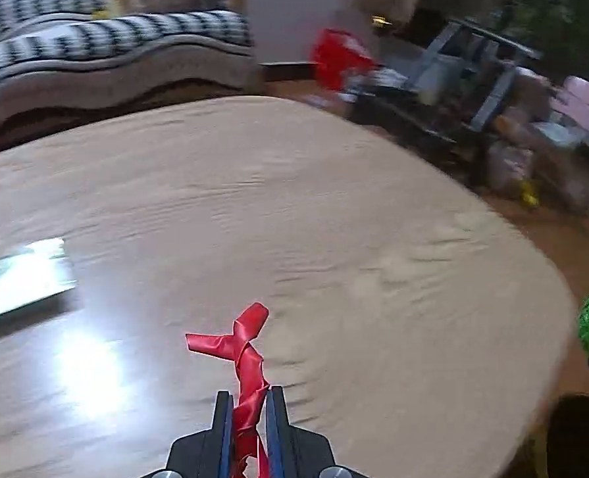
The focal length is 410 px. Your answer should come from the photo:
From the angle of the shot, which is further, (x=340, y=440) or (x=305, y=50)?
(x=305, y=50)

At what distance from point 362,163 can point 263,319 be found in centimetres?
32.8

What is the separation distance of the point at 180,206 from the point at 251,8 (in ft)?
6.119

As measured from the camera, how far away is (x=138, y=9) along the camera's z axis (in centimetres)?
108.8

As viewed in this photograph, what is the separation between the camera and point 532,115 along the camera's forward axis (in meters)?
1.430

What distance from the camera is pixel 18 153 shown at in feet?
1.241

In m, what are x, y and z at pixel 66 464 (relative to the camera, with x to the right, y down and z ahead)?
(-0.108, 0.105, 0.148)

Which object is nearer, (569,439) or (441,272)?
(441,272)

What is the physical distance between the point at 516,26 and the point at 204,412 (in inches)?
99.47

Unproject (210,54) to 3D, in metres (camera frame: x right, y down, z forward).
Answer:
(-0.214, -0.514, 1.017)

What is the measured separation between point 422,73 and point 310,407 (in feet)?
4.948

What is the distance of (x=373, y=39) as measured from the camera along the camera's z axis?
2406 mm

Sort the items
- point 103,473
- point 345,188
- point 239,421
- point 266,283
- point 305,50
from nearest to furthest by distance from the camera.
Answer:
point 239,421 → point 103,473 → point 266,283 → point 345,188 → point 305,50

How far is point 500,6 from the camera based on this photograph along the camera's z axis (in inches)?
72.64

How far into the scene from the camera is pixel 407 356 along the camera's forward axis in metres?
0.238

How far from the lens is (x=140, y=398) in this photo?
186 millimetres

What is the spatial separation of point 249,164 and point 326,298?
7.34 inches

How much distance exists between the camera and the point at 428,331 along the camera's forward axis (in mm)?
257

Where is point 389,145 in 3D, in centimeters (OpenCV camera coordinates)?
(12.2, -12.0, 49.7)

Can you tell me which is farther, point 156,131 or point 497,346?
point 156,131

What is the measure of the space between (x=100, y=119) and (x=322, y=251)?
0.850 m

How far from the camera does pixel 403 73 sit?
2379 mm

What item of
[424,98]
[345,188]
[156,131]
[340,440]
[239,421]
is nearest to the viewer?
[239,421]
